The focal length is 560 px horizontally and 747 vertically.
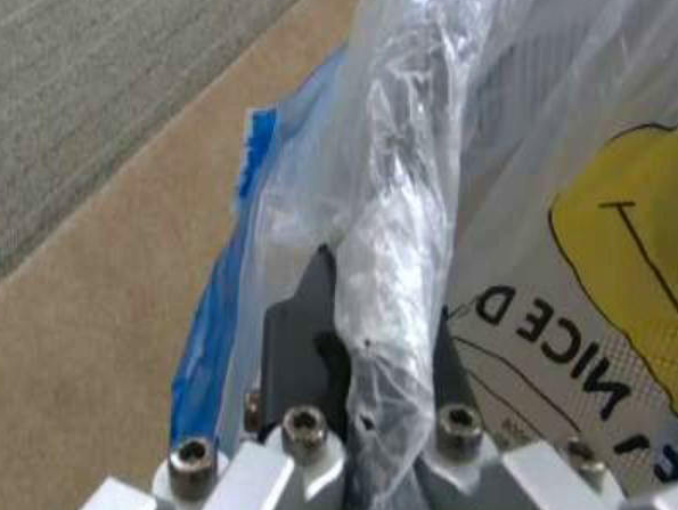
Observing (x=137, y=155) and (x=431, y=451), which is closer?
(x=431, y=451)

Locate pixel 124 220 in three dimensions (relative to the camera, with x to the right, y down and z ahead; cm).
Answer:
(-23.9, -2.9, 60.6)

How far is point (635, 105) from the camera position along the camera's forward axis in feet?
0.646

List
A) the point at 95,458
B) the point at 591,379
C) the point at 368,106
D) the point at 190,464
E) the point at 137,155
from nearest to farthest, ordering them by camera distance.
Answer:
1. the point at 190,464
2. the point at 368,106
3. the point at 591,379
4. the point at 95,458
5. the point at 137,155

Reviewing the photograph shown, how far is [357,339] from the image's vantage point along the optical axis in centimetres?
10.7

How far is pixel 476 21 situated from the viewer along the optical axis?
0.140 meters

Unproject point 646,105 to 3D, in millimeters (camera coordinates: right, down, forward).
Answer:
(102, -37, 196)

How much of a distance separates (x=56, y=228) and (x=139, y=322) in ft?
0.424

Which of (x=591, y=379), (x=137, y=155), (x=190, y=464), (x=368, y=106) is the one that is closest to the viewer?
(x=190, y=464)

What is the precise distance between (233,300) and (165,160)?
20.53 inches

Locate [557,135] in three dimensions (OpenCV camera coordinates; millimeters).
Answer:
(75, -31, 201)

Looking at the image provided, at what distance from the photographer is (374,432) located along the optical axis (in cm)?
10.1

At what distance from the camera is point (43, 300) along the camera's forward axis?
0.525 meters

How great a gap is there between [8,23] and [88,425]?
18.51 inches

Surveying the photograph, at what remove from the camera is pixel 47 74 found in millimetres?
689

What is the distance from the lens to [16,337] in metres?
0.497

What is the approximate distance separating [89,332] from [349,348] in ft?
1.591

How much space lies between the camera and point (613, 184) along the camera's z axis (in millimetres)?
211

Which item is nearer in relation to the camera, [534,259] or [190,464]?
[190,464]

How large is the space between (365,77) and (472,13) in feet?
0.095

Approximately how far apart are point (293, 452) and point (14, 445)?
456 mm

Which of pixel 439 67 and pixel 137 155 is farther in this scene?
pixel 137 155

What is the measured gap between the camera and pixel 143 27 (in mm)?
795
